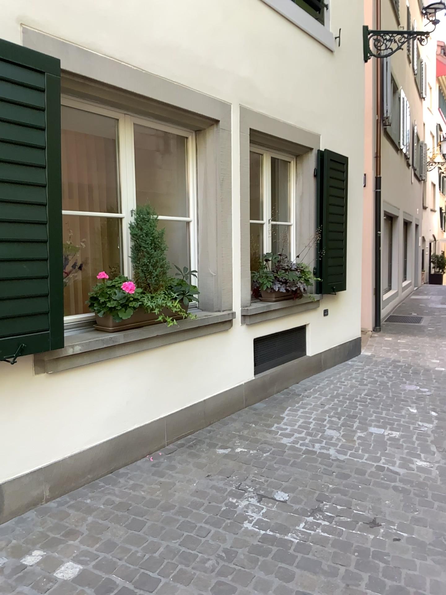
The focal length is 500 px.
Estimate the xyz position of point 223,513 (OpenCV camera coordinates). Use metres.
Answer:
(0.00, 1.17, 2.67)

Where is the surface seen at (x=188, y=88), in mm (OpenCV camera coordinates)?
(-259, -1499, 3586)

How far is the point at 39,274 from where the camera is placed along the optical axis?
99.2 inches

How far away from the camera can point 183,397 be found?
12.2 feet

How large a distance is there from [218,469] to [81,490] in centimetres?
85

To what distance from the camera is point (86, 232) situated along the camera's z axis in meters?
4.32

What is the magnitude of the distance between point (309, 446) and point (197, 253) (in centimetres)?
172

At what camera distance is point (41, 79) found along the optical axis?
96.3 inches

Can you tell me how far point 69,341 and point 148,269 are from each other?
79cm

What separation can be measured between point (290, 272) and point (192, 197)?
146 cm

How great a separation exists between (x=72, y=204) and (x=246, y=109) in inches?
66.5

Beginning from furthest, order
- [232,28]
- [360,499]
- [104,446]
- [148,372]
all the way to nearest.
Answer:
[232,28] > [148,372] > [104,446] > [360,499]

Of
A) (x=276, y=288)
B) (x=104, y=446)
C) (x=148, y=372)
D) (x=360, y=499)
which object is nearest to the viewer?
(x=360, y=499)

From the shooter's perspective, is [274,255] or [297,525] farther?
[274,255]

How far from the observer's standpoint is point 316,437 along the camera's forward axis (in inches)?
147

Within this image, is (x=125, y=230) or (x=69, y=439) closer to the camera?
(x=69, y=439)

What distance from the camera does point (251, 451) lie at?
3.46m

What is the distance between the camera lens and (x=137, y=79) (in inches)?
125

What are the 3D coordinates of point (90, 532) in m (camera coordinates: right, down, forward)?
(-0.67, 1.18, 2.48)

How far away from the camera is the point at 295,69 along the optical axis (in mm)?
4805

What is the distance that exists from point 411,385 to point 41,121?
162 inches

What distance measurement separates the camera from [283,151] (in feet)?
16.4

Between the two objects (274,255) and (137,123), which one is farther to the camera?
(274,255)
